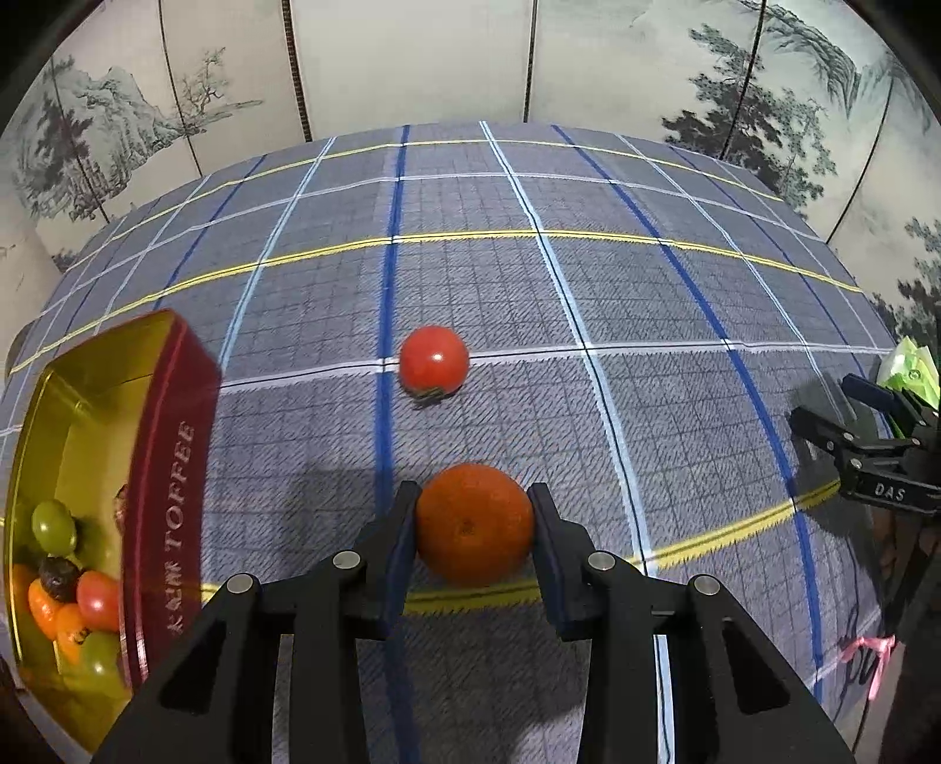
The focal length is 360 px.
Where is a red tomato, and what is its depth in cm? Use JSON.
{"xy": [433, 357], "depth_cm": 14.6}
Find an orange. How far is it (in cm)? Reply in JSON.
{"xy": [475, 520], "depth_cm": 9.3}
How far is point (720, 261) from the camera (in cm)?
23.9
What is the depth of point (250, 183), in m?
0.312
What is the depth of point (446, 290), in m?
0.202
